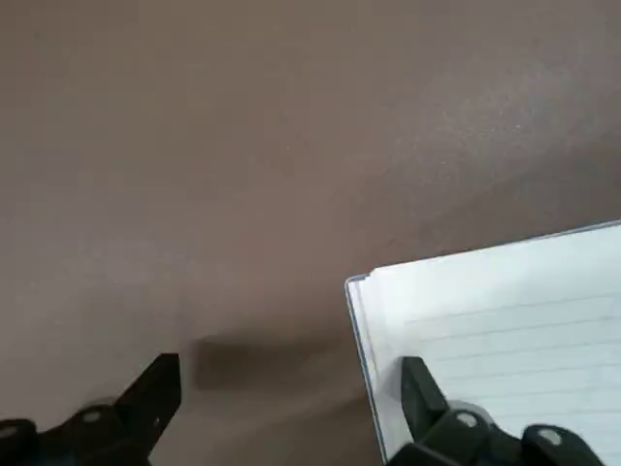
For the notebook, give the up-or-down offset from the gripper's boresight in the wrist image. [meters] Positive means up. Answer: +0.021
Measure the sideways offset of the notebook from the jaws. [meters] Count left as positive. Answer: -0.083
